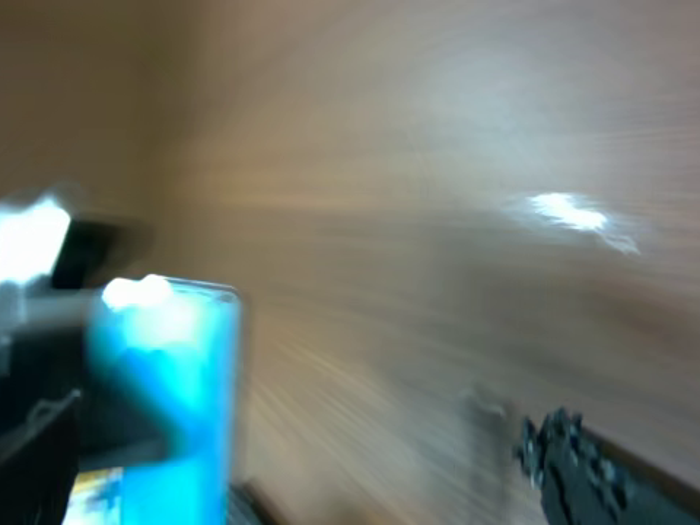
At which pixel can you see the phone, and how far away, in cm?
(171, 382), 17.6 cm

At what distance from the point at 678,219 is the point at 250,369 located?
47.0 cm

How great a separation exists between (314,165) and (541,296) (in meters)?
0.249

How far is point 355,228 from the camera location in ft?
1.289

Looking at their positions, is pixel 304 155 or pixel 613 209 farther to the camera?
pixel 304 155

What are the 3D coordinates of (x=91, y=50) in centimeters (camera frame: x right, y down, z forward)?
(-43.9, -36.1, 76.1)

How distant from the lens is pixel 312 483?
461 mm

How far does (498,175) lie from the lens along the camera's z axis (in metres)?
0.283

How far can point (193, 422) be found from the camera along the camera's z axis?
175 millimetres

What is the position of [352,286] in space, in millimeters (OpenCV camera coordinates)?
(1, 20, 399)

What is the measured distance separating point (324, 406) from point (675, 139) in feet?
1.099

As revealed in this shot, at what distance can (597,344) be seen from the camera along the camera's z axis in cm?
24.0

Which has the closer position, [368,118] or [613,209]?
[613,209]

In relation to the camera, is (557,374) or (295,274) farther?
(295,274)

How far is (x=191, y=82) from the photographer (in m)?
0.719

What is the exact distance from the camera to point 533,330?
10.53 inches

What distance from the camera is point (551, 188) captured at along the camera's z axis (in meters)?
0.257

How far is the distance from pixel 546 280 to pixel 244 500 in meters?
0.489
